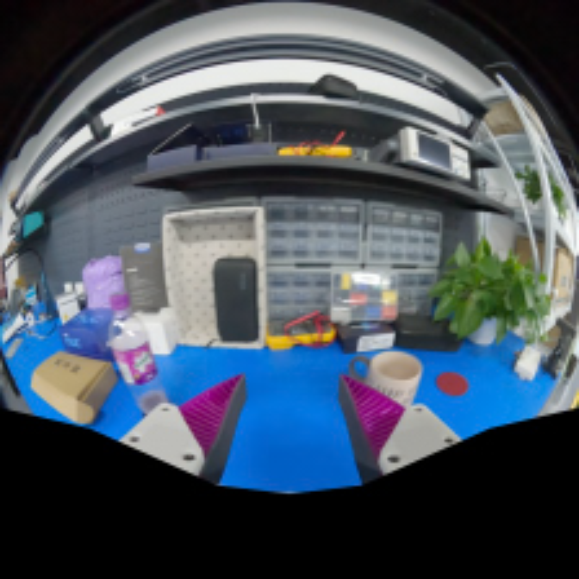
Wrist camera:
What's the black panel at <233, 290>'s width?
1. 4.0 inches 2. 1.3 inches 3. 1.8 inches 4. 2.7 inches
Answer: 1
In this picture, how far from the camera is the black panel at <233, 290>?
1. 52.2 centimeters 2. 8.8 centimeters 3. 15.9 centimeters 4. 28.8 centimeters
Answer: 1
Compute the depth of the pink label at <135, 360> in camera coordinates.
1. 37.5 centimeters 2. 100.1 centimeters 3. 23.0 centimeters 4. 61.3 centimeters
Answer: 3
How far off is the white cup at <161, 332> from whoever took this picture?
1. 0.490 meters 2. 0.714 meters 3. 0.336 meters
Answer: 1
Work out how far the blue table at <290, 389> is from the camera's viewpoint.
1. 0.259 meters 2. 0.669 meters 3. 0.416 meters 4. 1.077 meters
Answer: 3
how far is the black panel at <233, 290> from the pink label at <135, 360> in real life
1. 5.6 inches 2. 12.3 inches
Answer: 2
